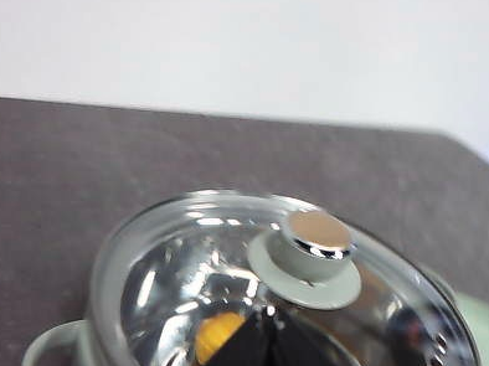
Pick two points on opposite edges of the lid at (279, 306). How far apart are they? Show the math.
Physical size ≈ 23.6 cm
Opposite edges: (91, 293), (460, 319)
Size in the image = √((460 − 91)² + (319 − 293)²) = 370 px
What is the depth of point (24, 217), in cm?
54.9
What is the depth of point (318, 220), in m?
0.32
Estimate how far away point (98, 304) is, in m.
0.29
